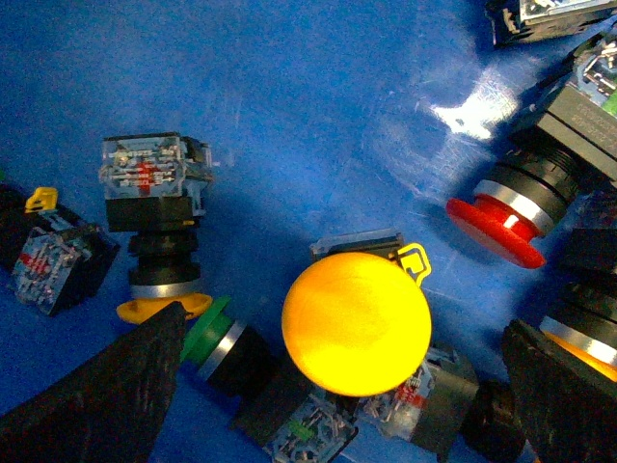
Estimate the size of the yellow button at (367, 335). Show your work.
Real size ~ 3.7 cm
Edges: (304, 272), (408, 376)
Size in the image = sqrt((408 - 304)**2 + (376 - 272)**2) = 147 px
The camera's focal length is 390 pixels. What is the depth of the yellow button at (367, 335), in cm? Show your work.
Depth = focal length * real size / size in the image = 390 * 3.7 / 147 = 9.8 cm
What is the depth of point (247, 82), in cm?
17.1
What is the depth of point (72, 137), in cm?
18.7
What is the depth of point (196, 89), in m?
0.175
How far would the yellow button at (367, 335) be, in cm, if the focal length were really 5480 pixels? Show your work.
Depth = focal length * real size / size in the image = 5480 * 3.7 / 147 = 137.9 cm
